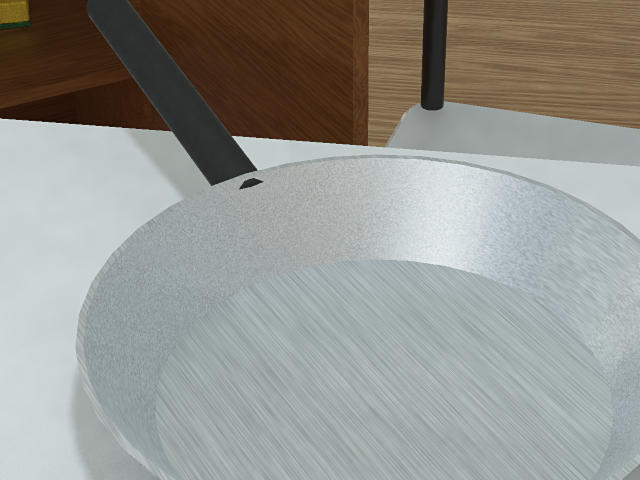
Operator: Can you tell me which is farther away, the spot at (347, 318) or the spot at (11, 148)?
Robot: the spot at (11, 148)
Operator: Which one is more in the foreground, the spot at (206, 442) or the spot at (568, 183)?
Robot: the spot at (206, 442)
Operator: camera to the spot at (119, 316) distance pls
Robot: 540 millimetres
Operator: From the camera, how far is the spot at (570, 225)?
Robot: 581 millimetres
Operator: Camera distance of the spot at (403, 137)?
Robot: 1536 millimetres
Operator: What's the as-the-crow-flies distance from the spot at (119, 316) to the spot at (568, 183)?
Robot: 258 millimetres
